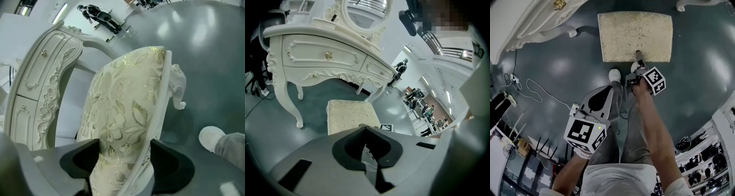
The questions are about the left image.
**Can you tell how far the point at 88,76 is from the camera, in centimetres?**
about 96.4 centimetres

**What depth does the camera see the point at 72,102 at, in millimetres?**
about 1076 millimetres

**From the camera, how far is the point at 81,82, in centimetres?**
about 96.4 centimetres

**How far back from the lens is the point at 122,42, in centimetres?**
about 138.6 centimetres

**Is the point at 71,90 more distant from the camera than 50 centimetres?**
yes

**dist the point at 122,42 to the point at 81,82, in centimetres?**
about 121.5 centimetres

